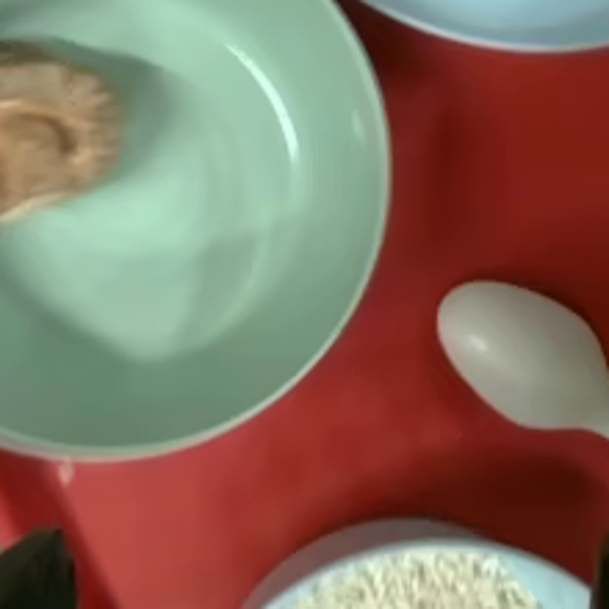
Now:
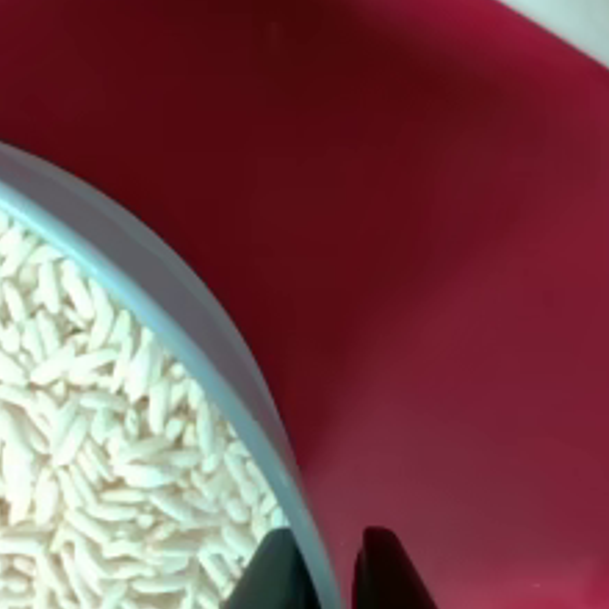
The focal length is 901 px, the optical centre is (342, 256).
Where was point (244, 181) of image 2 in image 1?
[518, 518]
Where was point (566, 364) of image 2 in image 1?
out of view
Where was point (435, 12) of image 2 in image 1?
[606, 457]
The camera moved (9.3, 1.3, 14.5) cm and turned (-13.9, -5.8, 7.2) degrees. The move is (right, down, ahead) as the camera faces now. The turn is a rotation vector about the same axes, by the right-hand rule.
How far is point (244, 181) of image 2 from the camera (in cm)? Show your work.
Match in image 1: (518, 518)
Lens distortion: small
With the camera's turn undone = (518, 518) rotated by (13.9, 5.8, -7.2) degrees = (625, 267)
Parallax in x = 625 - 244 = 381 px
Pixels from centre = 625 - 342 = 283 px
Depth = (focal length * move right - pixels from centre * move ahead) / parallax = (901 * 9.3 - 283 * 14.5) / 381 = (8379.3 - 4103.5) / 381 = 4275.8 / 381 = 11.2 cm
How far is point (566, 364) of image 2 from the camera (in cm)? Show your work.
Match in image 1: out of view, so can't triangulate
Depth ~ 12.2 cm
